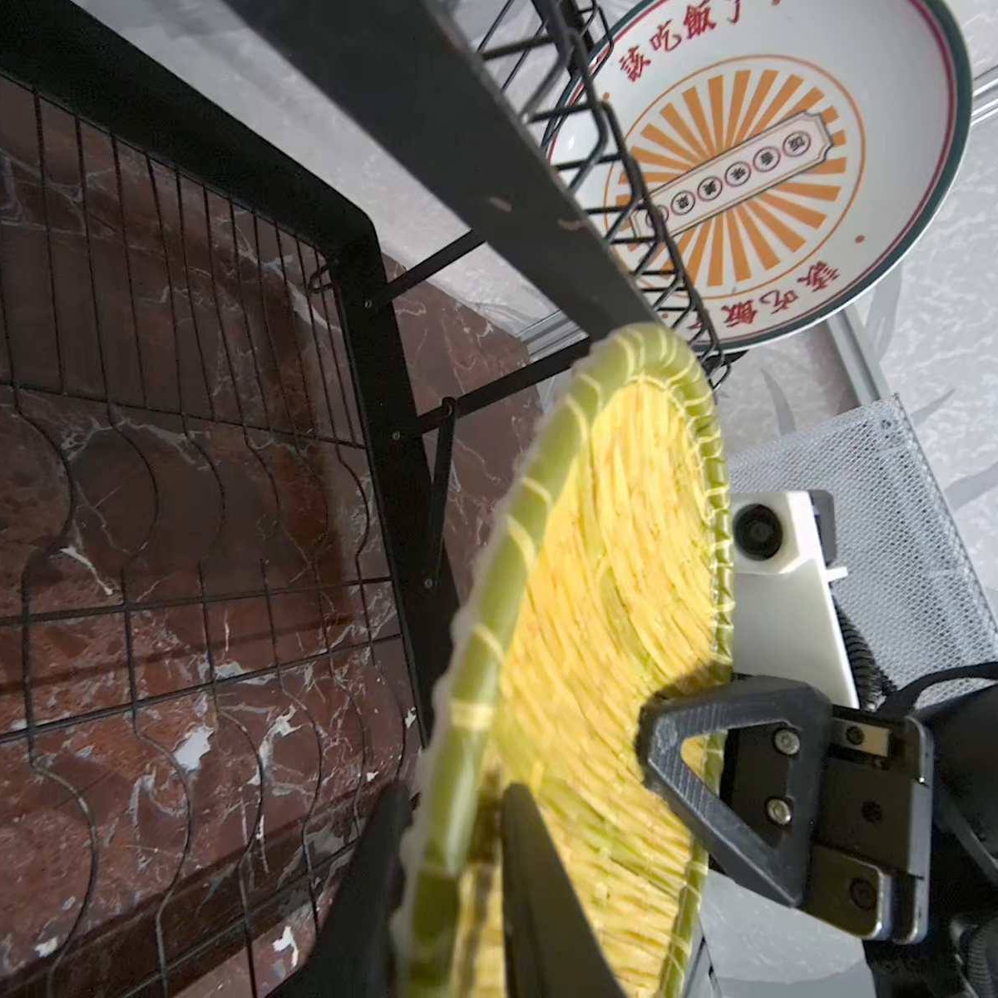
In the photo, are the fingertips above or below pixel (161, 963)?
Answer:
above
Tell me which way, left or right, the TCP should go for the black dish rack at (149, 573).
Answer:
left
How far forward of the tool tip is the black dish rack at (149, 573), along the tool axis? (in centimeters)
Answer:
16.4
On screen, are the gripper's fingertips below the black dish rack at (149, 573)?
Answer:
yes
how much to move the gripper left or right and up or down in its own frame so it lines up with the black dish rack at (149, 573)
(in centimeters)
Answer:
15.3 to the left and 6.5 down
